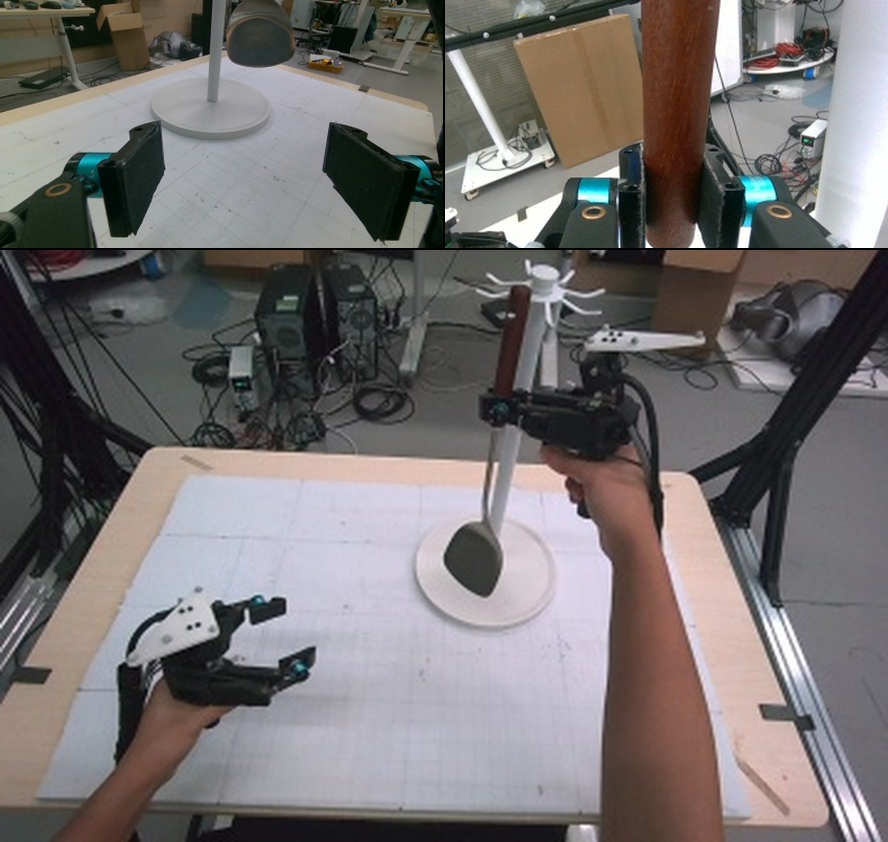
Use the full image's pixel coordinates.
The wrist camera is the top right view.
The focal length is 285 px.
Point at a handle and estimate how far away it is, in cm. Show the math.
Location: (679, 118)
Edge pixels: (644, 126), (707, 126)
Apparent size = 707 - 644 = 63 px
True size: about 1.9 cm
Distance = focal length * true size / apparent size = 285 * 1.9 / 63 = 8.6 cm
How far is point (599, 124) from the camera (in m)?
2.10
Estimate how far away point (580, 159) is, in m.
2.17
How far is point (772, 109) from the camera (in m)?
2.25
